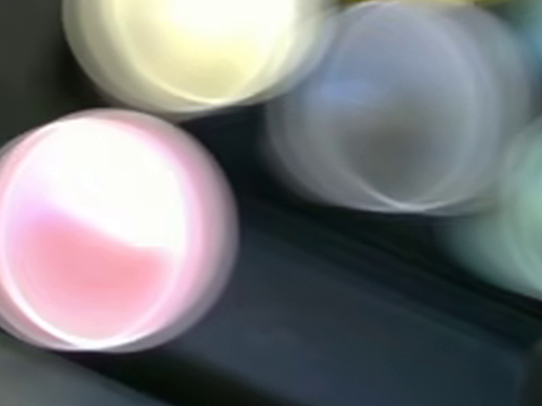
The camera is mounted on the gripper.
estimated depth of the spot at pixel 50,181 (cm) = 23.5
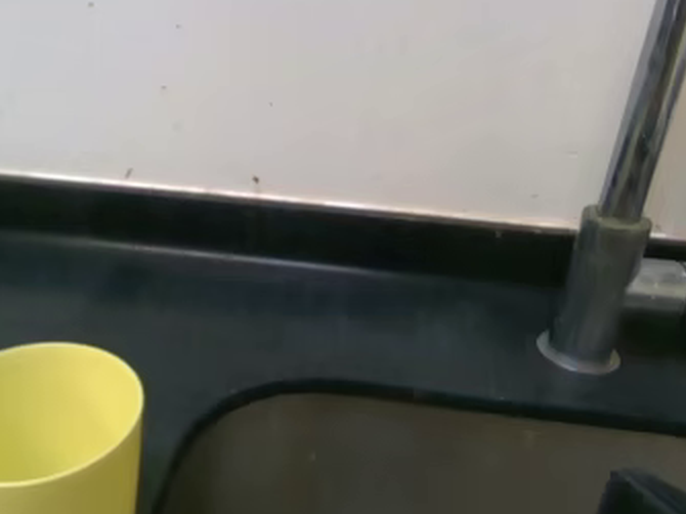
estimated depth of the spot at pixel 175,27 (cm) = 47.4
